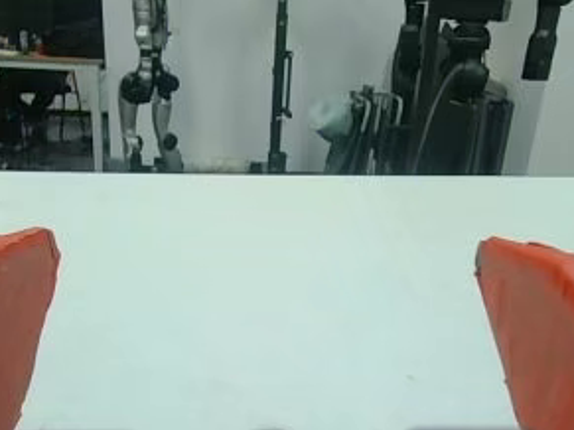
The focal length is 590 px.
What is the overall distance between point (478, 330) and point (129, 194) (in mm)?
390

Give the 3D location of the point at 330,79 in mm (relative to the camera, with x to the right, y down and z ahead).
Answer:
(196, -604, 2829)

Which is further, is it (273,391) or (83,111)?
(83,111)

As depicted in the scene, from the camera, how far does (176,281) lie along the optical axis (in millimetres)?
374

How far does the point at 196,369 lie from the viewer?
0.266 meters

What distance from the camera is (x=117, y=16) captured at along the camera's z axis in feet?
8.311

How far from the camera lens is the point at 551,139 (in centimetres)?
261.1

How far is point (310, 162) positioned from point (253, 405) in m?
2.671

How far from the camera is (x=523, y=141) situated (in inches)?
101.94

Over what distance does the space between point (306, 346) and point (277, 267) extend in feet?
0.396

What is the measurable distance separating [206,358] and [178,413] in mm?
48

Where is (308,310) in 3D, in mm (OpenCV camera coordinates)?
(13, 55, 340)

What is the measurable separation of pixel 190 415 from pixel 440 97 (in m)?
1.788

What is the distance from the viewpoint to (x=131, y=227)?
48.8 cm

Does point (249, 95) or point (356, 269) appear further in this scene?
point (249, 95)

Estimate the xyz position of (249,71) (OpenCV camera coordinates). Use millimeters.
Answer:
(-169, -626, 2763)

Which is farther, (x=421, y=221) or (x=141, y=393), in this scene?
(x=421, y=221)

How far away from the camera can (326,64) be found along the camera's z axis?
2.808 metres

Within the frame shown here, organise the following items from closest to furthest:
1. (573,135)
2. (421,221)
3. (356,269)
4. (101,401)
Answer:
1. (101,401)
2. (356,269)
3. (421,221)
4. (573,135)

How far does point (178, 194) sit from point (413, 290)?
308 mm

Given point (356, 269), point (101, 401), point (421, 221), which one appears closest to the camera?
point (101, 401)

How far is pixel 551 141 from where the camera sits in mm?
2610

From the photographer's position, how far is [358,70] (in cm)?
282.6
